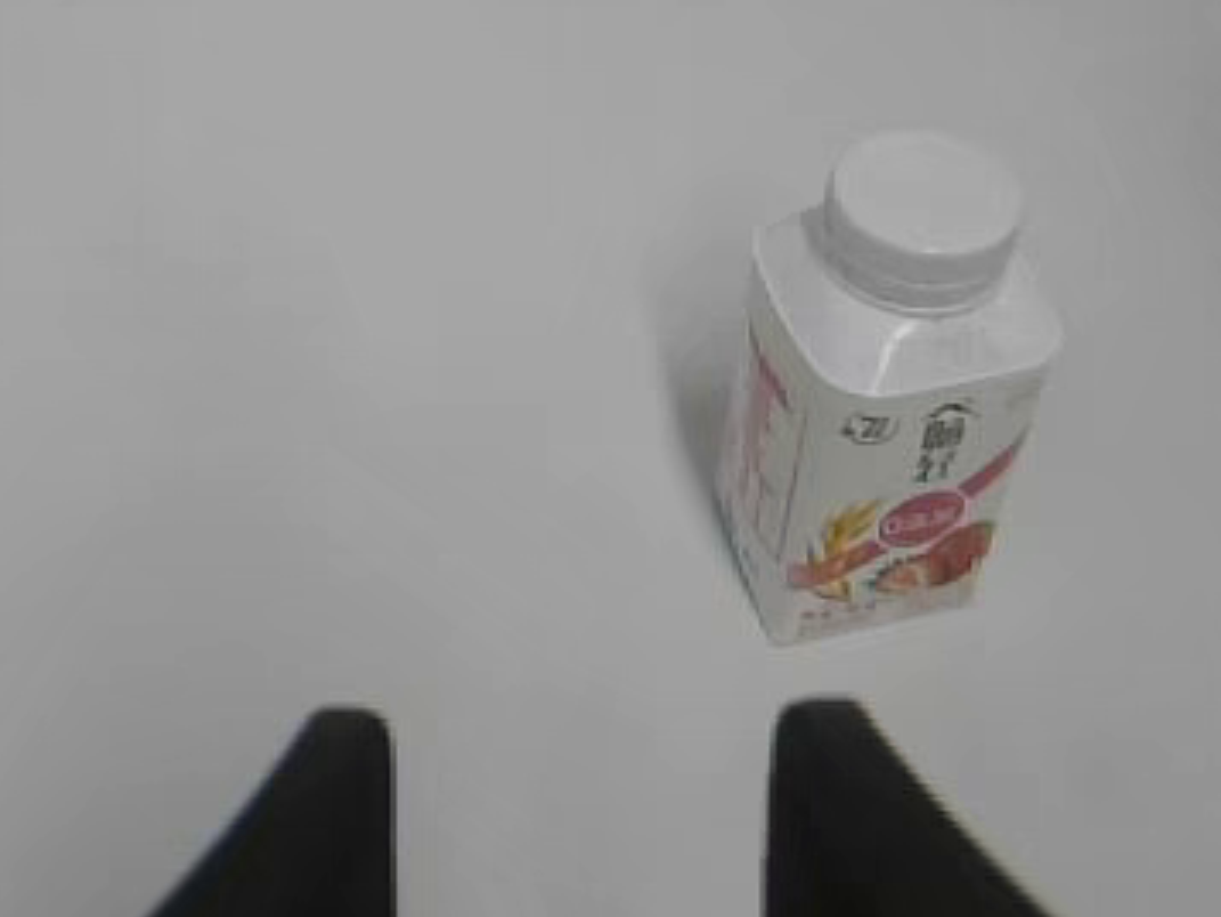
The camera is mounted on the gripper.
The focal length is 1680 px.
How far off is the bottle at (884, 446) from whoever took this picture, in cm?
34.7 cm
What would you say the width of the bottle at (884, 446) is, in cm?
6.4 cm
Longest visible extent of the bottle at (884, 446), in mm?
115 mm
